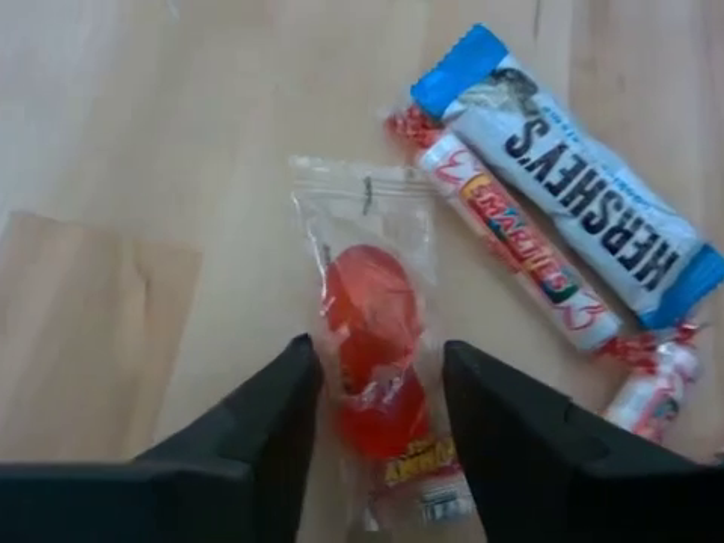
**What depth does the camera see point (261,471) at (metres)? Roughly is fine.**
around 0.06 m

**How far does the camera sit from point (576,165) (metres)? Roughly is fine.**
around 0.12 m

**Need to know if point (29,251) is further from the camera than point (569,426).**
yes

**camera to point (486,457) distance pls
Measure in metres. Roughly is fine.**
around 0.08 m

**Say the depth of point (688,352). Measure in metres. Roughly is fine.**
around 0.12 m

